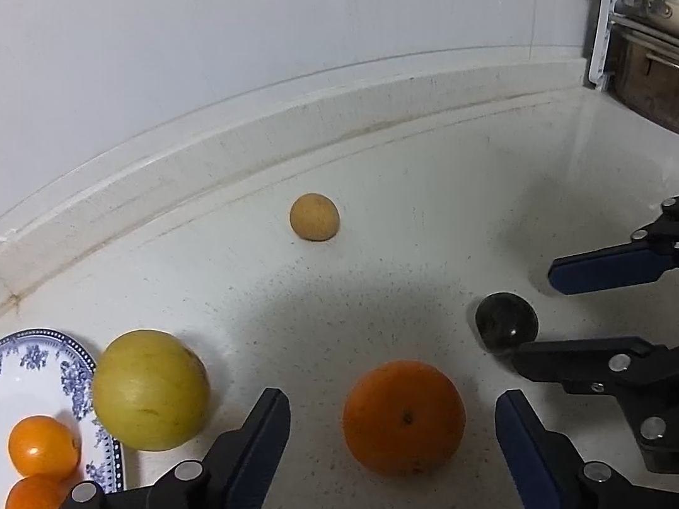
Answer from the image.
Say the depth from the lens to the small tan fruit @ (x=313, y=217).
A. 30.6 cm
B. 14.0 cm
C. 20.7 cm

C

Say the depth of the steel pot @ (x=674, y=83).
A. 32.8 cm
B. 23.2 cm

A

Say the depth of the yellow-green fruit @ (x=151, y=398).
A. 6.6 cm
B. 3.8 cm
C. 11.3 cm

C

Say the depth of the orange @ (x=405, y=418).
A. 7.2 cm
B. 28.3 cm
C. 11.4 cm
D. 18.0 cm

C

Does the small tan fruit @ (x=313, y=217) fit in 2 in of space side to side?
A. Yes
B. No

A

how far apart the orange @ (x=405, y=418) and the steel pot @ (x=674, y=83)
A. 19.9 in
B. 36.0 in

A

